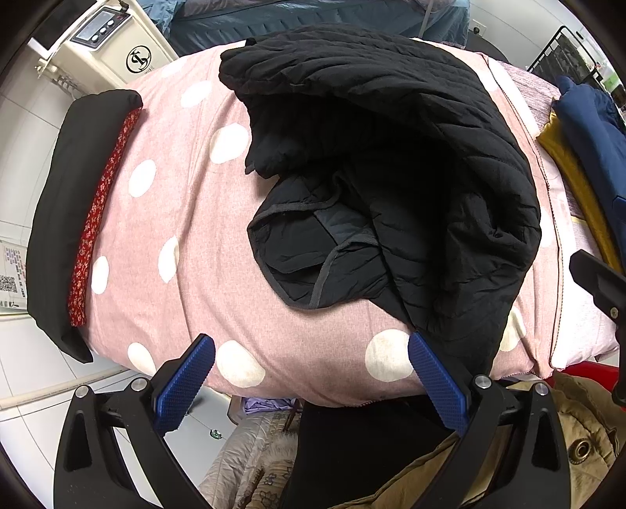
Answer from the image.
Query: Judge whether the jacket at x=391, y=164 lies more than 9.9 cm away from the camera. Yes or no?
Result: yes
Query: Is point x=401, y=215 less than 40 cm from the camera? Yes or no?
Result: yes
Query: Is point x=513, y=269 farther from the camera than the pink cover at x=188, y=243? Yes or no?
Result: no
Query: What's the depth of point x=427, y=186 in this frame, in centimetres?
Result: Looks like 22.6 cm.
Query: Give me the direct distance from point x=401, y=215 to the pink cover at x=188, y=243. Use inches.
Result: 10.6 in or so.
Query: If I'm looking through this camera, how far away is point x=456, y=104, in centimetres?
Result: Somewhere near 10.4 cm.
